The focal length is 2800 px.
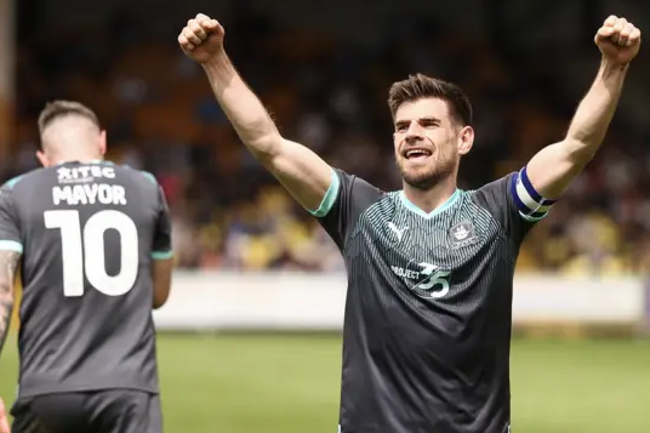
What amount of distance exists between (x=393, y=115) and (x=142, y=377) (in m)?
1.47

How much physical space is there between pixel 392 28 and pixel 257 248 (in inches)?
729

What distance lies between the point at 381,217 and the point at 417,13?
2311 inches

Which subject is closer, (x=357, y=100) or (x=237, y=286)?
(x=237, y=286)

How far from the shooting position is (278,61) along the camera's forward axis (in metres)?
64.4

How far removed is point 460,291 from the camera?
10.1m

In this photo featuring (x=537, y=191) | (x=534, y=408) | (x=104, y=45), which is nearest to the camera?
(x=537, y=191)

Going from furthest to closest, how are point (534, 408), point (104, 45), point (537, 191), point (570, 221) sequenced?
1. point (104, 45)
2. point (570, 221)
3. point (534, 408)
4. point (537, 191)

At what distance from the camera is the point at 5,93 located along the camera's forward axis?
50.8 meters

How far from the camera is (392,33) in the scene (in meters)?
67.7

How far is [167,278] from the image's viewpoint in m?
11.6

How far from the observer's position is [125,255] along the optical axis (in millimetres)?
11100

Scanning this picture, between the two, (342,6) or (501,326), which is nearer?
(501,326)

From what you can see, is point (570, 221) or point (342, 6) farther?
point (342, 6)

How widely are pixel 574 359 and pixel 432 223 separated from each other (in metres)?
27.5

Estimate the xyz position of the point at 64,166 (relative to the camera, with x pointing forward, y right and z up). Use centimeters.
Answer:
(1128, -105, 20)

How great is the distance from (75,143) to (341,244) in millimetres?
1488

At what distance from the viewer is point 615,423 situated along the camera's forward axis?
82.8ft

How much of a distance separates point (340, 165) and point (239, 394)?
28475 mm

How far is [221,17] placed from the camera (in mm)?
67345

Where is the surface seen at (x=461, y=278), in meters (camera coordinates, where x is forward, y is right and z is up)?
(10.10, 0.49, -0.22)

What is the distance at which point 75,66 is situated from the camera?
60.7 meters

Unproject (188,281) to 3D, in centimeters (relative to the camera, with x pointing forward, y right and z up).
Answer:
(4409, -215, -103)
